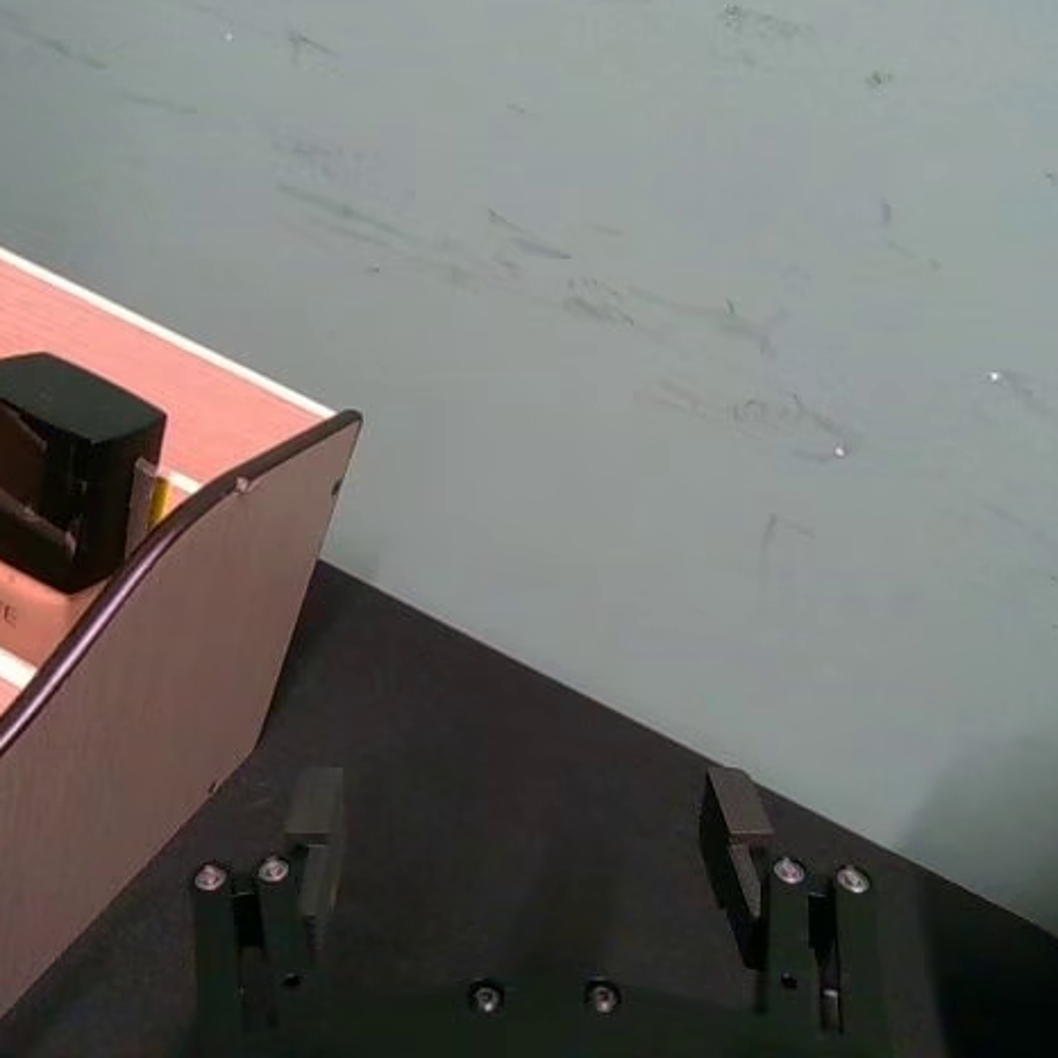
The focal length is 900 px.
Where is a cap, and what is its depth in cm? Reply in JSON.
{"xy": [57, 446], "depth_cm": 18.5}
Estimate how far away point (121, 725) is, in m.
0.206
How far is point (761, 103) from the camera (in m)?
0.336
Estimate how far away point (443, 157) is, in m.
0.379
